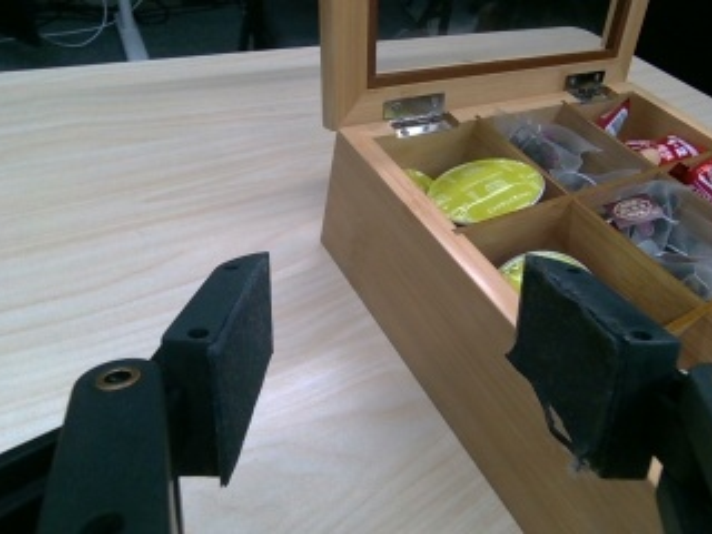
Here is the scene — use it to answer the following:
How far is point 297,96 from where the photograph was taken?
1.285ft

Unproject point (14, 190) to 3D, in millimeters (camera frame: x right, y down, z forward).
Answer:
(-193, -43, 271)

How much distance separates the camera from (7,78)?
1.139 ft

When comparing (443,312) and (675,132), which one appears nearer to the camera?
(443,312)

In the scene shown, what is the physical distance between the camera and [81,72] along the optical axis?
1.211 ft

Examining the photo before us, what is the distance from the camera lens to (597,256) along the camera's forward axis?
0.699ft

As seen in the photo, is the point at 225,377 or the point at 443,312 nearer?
the point at 225,377

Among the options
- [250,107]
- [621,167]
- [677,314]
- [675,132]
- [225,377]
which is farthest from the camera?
[250,107]

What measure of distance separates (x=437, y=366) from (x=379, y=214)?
0.071 metres

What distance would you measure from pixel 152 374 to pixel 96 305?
186mm

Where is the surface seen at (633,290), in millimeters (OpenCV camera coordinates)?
(116, 10, 202)

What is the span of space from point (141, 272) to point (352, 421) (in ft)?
0.428

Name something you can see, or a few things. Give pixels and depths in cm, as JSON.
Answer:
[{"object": "yellow pods", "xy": [486, 188], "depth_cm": 22.5}]

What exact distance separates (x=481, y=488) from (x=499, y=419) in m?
0.036

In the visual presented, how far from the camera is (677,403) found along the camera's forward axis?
0.068 metres

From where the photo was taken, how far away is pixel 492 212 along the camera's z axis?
0.698 feet

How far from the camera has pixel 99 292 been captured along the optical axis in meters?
0.232

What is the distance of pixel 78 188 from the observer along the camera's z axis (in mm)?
281
